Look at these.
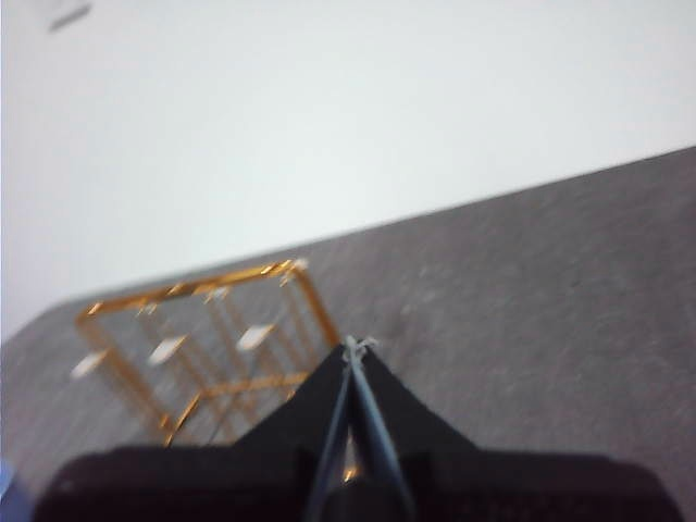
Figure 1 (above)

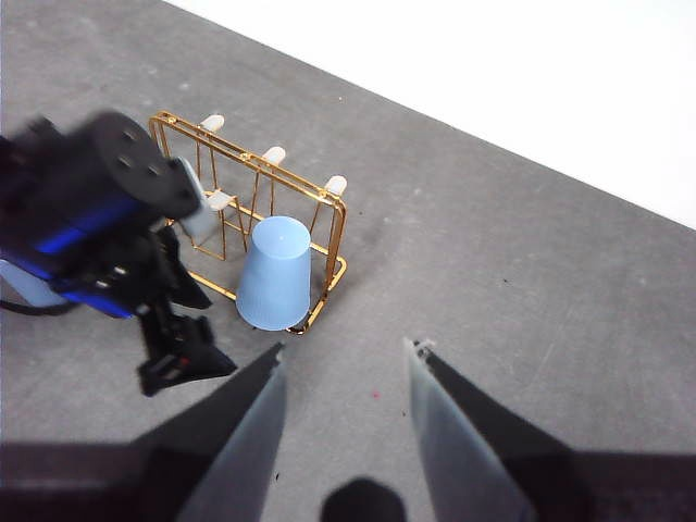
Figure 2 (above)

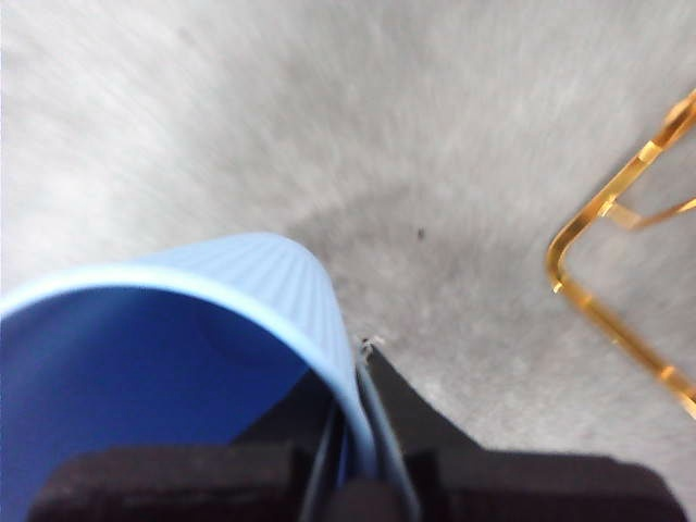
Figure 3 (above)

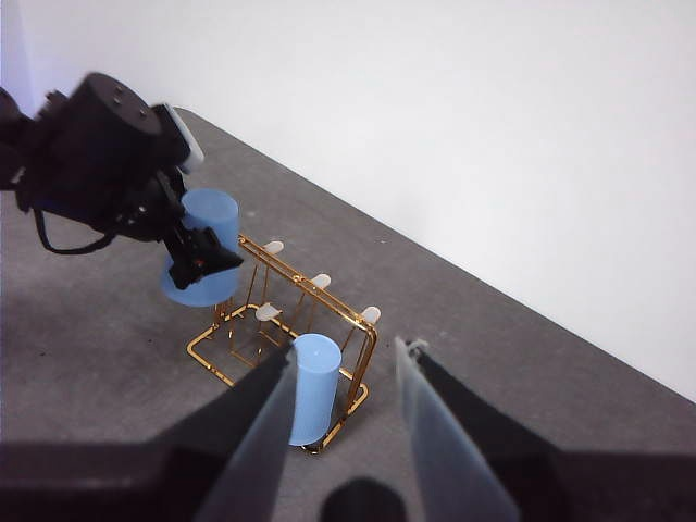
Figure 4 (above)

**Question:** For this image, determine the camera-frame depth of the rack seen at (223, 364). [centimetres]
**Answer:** Maybe 64.7 centimetres.

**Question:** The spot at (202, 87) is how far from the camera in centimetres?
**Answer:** Roughly 107.1 centimetres from the viewpoint.

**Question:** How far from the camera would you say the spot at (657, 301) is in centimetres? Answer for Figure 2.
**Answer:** Somewhere near 70.2 centimetres.

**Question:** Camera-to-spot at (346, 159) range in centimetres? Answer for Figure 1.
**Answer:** 78.2 centimetres from the camera.

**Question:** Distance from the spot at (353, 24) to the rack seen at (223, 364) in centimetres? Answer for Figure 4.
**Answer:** The distance is about 59.9 centimetres.

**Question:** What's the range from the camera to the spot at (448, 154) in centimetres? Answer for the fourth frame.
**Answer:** Its depth is about 86.4 centimetres.

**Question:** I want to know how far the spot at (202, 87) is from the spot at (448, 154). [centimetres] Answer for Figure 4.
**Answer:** Straight line: 57.0 centimetres.

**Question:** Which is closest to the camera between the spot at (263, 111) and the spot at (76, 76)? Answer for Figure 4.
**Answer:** The spot at (263, 111) is in front.

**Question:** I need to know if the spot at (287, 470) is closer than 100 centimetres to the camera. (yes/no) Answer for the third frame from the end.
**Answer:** Yes

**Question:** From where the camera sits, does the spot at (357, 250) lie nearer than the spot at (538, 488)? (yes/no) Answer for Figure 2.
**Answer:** No

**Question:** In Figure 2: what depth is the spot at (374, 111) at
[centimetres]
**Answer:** 83.9 centimetres or so.

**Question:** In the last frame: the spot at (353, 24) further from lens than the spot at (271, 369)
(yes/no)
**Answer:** Yes

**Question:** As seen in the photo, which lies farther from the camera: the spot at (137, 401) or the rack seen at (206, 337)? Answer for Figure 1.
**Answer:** The farther one is the rack seen at (206, 337).

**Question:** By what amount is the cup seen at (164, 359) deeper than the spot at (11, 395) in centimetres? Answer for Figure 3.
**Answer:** Around 5.4 centimetres, I think.

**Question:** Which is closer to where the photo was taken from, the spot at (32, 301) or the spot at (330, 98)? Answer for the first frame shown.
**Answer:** The spot at (330, 98) is nearer.

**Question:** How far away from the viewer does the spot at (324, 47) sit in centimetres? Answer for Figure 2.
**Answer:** Estimated at 85.3 centimetres.

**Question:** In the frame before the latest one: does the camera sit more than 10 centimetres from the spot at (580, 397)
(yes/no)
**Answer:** Yes

